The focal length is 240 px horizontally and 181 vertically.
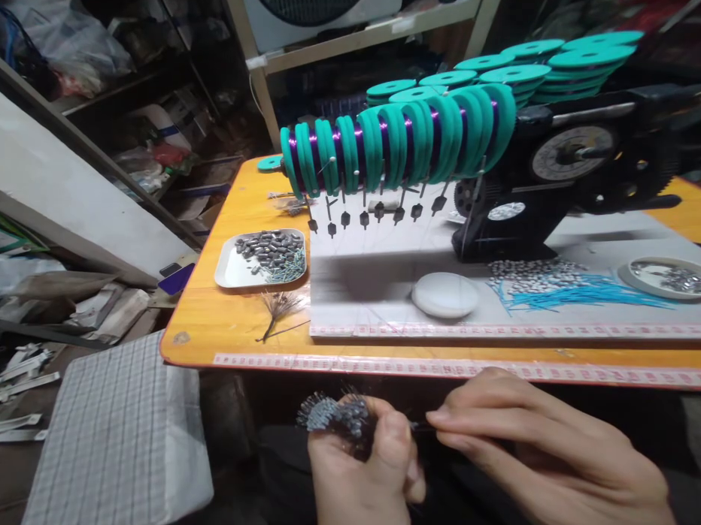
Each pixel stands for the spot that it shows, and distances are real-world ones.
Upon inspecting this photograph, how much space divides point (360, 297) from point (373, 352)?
0.244 ft

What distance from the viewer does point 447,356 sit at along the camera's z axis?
263 mm

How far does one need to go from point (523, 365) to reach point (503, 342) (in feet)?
0.098

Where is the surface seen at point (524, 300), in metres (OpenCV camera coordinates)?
(0.163, 0.049, 0.296)

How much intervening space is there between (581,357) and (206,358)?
1.181ft

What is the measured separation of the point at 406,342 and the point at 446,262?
136mm

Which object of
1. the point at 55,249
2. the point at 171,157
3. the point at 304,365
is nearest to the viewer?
the point at 304,365

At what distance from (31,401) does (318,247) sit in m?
0.950

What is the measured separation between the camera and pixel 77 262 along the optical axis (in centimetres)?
60.5

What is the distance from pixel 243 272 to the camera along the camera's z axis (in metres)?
0.333

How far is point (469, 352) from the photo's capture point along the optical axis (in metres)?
0.266

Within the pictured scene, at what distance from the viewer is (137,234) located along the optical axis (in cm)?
71.8

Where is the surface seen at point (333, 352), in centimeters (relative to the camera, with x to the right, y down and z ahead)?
(-2.0, 12.5, 25.8)

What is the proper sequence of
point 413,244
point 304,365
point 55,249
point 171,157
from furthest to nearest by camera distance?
point 171,157 → point 55,249 → point 413,244 → point 304,365

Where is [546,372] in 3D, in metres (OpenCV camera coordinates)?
(0.160, 0.126, 0.266)

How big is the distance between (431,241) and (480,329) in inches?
5.75

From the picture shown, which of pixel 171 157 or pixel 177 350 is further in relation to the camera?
pixel 171 157

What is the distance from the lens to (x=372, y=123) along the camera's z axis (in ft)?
0.596

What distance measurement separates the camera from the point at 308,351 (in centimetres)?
26.0

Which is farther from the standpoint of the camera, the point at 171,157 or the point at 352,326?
the point at 171,157

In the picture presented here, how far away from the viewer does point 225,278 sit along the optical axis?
0.320 m

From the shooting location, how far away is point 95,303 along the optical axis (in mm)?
626
